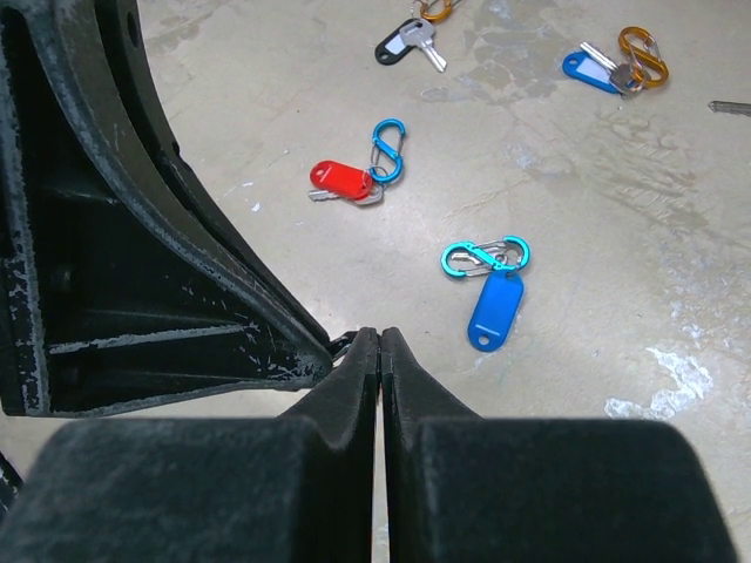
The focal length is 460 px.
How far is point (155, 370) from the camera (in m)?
0.133
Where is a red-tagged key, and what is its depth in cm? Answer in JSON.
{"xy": [332, 176], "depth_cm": 31.7}
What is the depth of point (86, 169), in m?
0.095
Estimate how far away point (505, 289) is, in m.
0.264
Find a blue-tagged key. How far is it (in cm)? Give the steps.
Location: (494, 316)
Opposite edges: (480, 350), (509, 275)
Span in pixels = sqrt((509 - 480)^2 + (350 - 275)^2) = 80 px
Real span: about 4.6 cm
Distance from the camera = focal length * real span / span in pixels = 460 * 4.6 / 80 = 26.4 cm
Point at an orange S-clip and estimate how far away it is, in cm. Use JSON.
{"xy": [648, 55], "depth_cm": 29.7}
